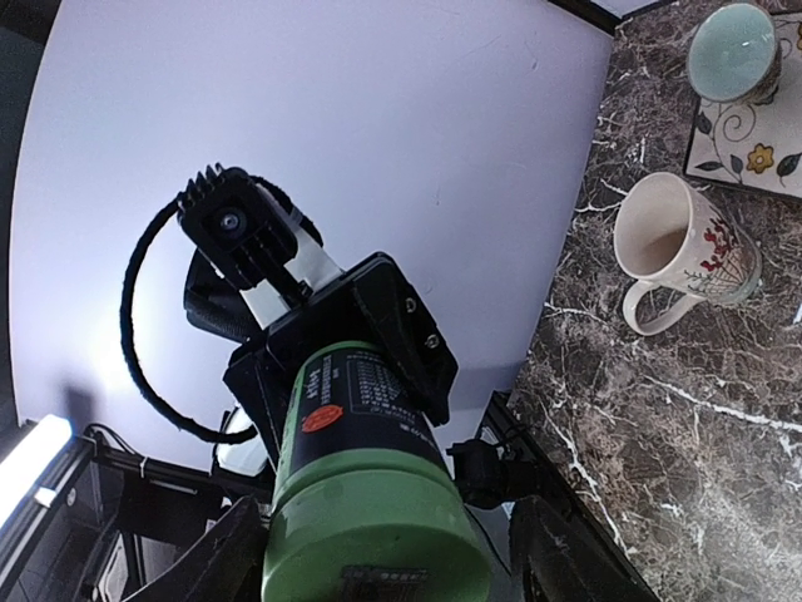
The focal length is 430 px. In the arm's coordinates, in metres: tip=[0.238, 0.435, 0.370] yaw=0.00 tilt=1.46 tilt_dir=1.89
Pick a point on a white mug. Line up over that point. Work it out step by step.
White mug: at (692, 238)
Going straight down, the gripper lands at: (390, 520)
Error right in the image ≈ 0.027 m
Error up in the image ≈ 0.190 m
Image right, in the arm's axes = (cos(yaw), sin(yaw)) = (cos(0.00), sin(0.00)) = (1.000, 0.000)
Image up, in the arm's axes = (-sin(yaw), cos(yaw)) = (0.000, 1.000)
Move = error right × image right + error up × image up = 0.027 × (1.000, 0.000) + 0.190 × (0.000, 1.000) = (0.027, 0.190) m
Target = tip + move = (0.238, 0.435) + (0.027, 0.190) = (0.265, 0.625) m
Length of the move = √(0.027² + 0.190²) = 0.192 m
Already lined up (within 0.02 m)? 0.192 ≥ 0.02, so no
